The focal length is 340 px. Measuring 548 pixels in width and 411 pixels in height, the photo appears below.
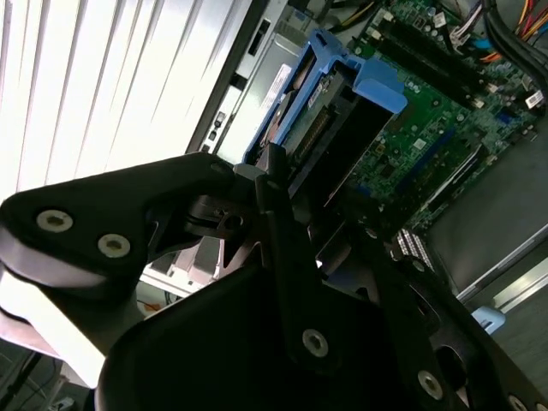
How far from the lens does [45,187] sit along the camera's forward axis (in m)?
0.073

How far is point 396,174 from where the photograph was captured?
0.467 m

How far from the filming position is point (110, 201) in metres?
0.079

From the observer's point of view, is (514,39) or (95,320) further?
(514,39)

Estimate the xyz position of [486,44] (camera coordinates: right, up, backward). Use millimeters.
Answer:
(216, 160, -338)

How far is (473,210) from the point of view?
444 millimetres

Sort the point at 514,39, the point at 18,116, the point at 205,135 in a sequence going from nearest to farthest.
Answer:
the point at 205,135
the point at 514,39
the point at 18,116

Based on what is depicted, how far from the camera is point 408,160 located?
17.90 inches

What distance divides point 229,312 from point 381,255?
0.192ft

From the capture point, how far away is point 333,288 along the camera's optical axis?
0.089m

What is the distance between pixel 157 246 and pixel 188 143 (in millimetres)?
210

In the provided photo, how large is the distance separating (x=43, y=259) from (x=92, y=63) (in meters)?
0.447

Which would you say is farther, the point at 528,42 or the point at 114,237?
the point at 528,42

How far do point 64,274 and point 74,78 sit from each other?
46.4 cm

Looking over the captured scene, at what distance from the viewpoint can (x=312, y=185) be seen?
137 mm

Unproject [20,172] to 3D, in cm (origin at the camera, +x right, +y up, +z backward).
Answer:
(-39.1, 4.8, -52.0)

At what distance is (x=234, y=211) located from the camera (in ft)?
0.352

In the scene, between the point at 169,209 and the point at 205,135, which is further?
the point at 205,135

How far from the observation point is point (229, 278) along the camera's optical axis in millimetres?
80

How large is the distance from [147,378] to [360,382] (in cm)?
4.1

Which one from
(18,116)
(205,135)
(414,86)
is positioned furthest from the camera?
(18,116)

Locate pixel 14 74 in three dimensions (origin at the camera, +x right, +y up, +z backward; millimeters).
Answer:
(-337, 167, -437)

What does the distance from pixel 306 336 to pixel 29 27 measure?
0.512 metres
